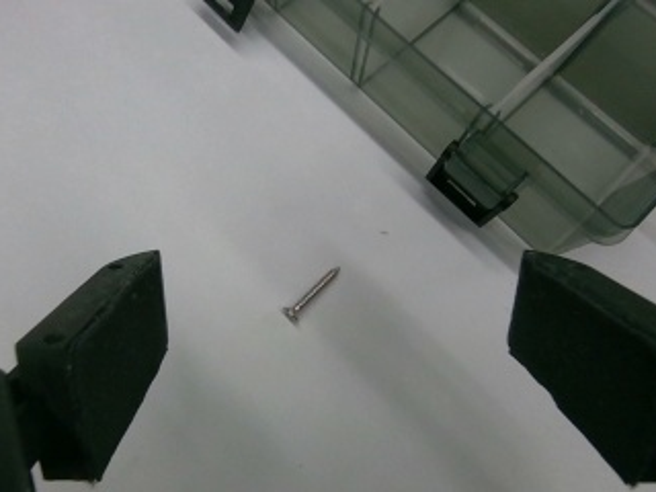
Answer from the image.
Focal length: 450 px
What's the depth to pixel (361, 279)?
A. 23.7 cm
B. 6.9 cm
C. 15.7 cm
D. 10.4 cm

C.

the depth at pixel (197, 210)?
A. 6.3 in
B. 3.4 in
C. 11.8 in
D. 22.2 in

A.

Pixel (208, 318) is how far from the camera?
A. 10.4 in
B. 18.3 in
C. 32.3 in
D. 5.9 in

D.

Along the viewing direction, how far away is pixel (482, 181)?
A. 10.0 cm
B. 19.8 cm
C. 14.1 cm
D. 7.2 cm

C.

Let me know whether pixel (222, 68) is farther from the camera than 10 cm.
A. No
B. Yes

B.

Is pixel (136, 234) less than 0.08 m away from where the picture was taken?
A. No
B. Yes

A.

